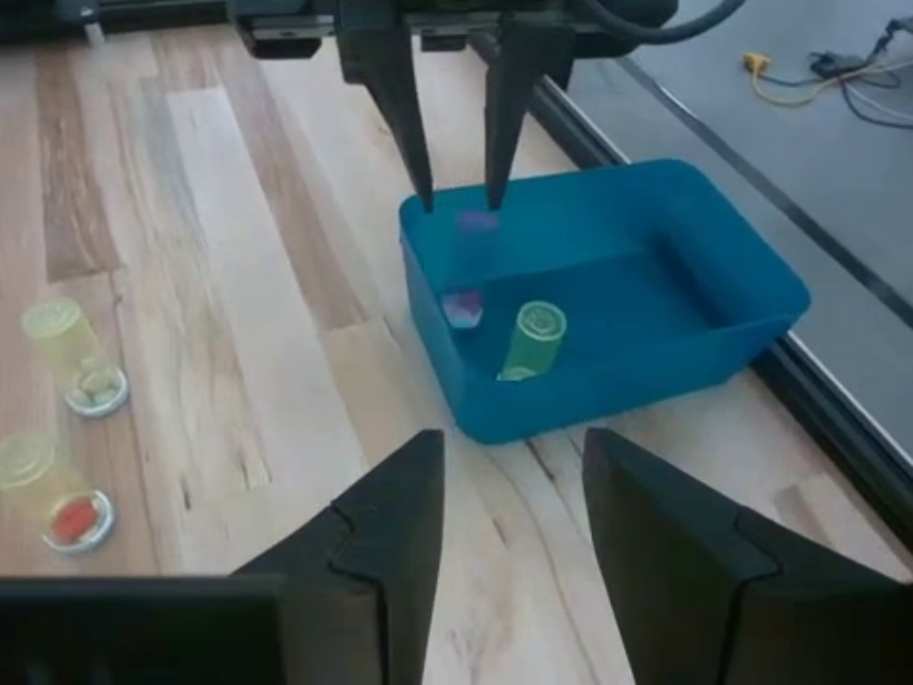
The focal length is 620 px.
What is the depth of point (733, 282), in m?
0.350
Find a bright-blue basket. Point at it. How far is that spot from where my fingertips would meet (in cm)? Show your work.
Where the fingertips would meet: pixel (516, 450), depth ≈ 10.9 cm
Bright-blue basket: pixel (626, 244), depth ≈ 40.1 cm
Ahead = object depth − fingertip depth = 40.1 − 10.9 = 29.2 cm
Right of the fingertips ≈ 10.0 cm
Down from the fingertips ≈ -8.4 cm
Distance = √(ahead² + right² + down²) = √(29.2² + 10.0² + (-8.4)²) = 32.0 cm
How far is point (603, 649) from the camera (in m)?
0.256
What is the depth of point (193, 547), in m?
0.264
